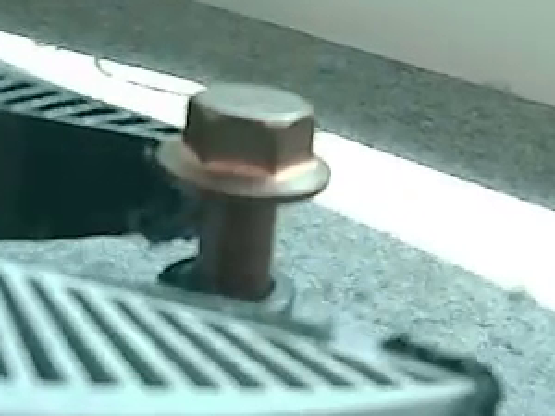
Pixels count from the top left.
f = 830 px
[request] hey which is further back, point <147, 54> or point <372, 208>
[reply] point <147, 54>
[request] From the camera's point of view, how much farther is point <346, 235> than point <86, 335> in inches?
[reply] 11.9 in
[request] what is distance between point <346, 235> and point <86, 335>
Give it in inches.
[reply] 12.0 in
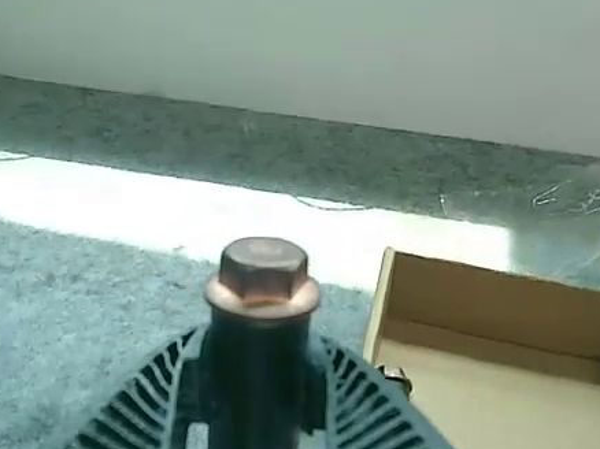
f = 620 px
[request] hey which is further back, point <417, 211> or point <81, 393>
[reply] point <417, 211>
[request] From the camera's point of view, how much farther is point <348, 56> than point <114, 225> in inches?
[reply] 3.1 in
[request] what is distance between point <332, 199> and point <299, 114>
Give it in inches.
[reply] 4.4 in
